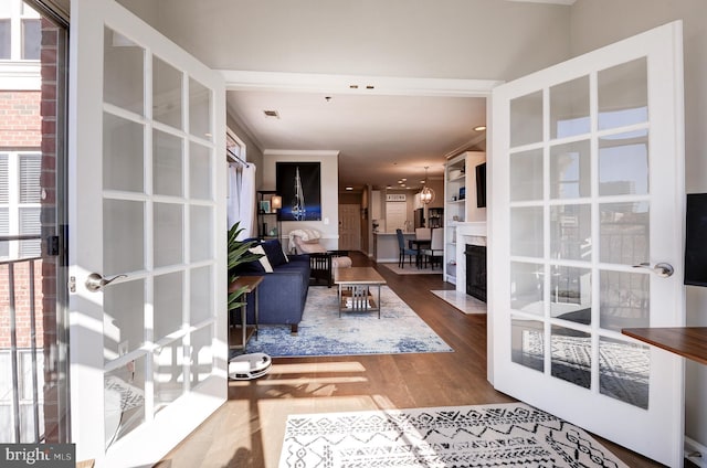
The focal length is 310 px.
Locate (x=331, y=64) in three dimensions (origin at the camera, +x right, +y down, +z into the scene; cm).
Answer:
(-14, -112, 208)

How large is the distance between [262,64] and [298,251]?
171 inches

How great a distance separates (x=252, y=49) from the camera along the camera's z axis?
2.03 meters

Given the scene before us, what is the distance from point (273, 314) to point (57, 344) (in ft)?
6.50

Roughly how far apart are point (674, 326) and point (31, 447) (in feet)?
8.68

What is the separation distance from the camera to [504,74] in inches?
85.9

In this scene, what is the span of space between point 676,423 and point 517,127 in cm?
173

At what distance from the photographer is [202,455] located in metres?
1.57

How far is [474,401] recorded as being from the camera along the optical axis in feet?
6.69

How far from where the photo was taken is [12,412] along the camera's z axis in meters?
1.25

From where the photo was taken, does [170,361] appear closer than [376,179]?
Yes

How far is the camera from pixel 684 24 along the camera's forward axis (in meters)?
1.60

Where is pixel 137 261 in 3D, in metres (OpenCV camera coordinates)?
(-1.01, 0.13, 1.47)

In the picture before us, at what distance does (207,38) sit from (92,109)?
1.09 metres

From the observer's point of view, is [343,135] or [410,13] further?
[343,135]

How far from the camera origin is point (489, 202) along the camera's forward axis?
7.27 ft

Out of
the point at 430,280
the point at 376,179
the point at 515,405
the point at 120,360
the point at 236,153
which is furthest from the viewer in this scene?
the point at 376,179

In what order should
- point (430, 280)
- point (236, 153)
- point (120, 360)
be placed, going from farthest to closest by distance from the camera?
point (430, 280), point (236, 153), point (120, 360)

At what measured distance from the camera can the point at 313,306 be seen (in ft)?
14.6

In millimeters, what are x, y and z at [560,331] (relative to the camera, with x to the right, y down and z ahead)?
(1229, 580, 1867)

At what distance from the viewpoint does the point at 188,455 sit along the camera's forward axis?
157cm

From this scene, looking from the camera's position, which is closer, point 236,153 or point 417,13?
point 417,13

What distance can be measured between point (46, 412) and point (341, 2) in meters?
2.69
